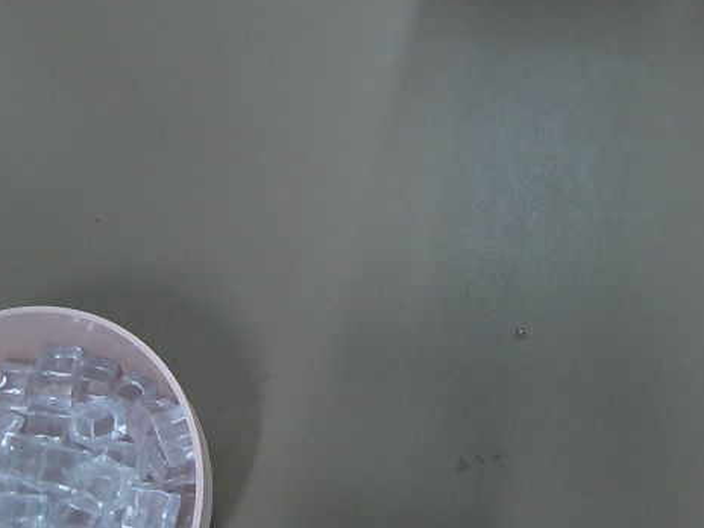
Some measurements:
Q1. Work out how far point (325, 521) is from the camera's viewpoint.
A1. Looks like 410 mm.

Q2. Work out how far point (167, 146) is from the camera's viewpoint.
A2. Looks like 520 mm.

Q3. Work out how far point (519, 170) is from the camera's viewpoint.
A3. Looks like 474 mm.

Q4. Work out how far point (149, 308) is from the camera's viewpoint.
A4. Looks like 475 mm.

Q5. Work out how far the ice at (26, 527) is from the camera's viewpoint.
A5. Looks like 357 mm.

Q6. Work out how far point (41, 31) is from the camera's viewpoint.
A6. Looks like 575 mm.

